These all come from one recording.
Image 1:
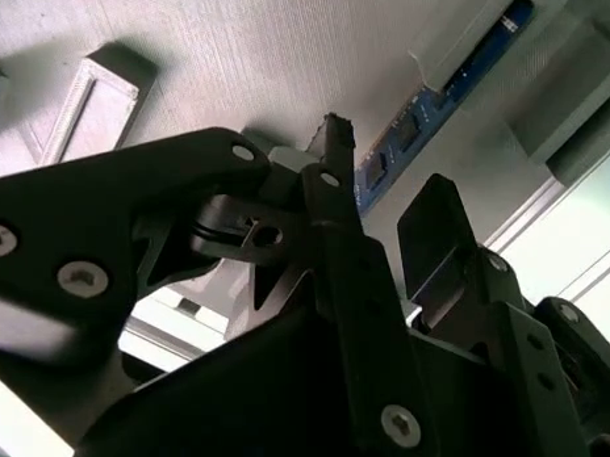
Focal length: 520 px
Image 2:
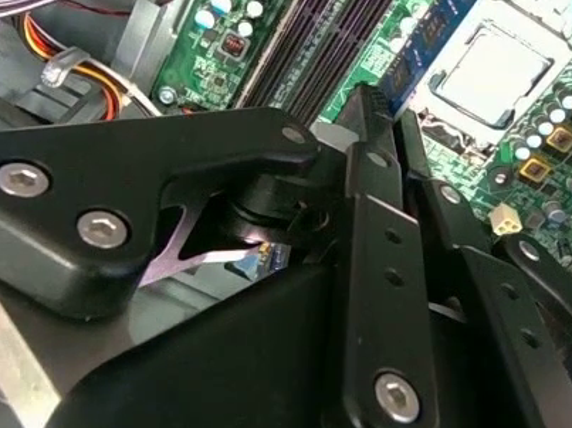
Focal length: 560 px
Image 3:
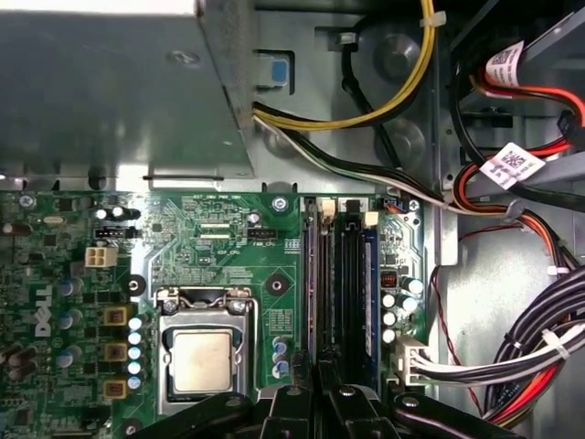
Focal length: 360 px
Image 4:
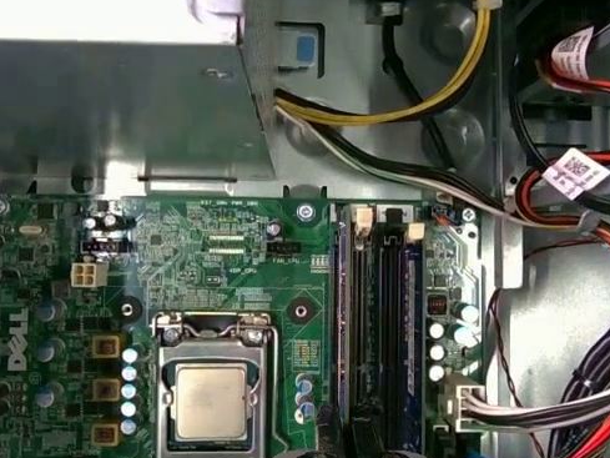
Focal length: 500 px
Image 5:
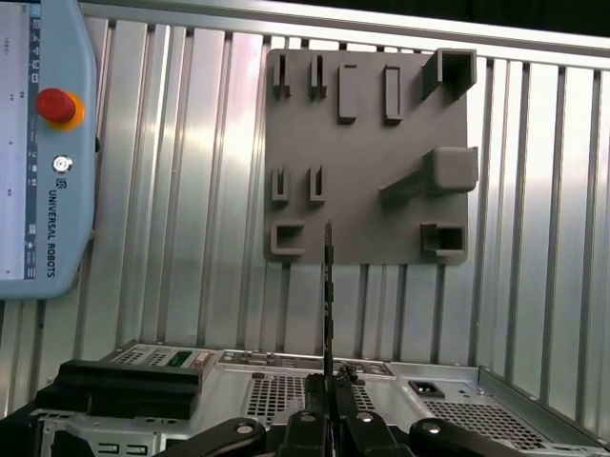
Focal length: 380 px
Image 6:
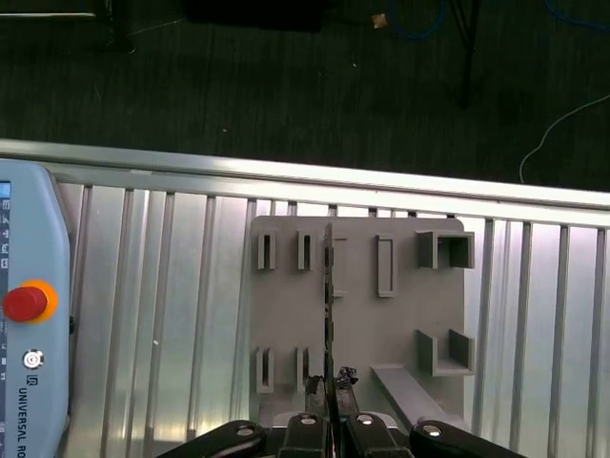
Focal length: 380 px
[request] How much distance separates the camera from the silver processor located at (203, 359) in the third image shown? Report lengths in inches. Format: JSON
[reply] {"result_in": 7.3}
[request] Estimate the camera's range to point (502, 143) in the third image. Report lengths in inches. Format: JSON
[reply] {"result_in": 8.1}
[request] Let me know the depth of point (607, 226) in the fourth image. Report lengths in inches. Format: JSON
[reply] {"result_in": 7.6}
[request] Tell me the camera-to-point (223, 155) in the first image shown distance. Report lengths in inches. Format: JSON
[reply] {"result_in": 4.3}
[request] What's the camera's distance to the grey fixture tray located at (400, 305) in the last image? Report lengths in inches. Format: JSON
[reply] {"result_in": 14.3}
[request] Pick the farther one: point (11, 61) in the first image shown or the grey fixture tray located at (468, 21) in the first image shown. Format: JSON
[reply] {"result": "point (11, 61) in the first image shown"}
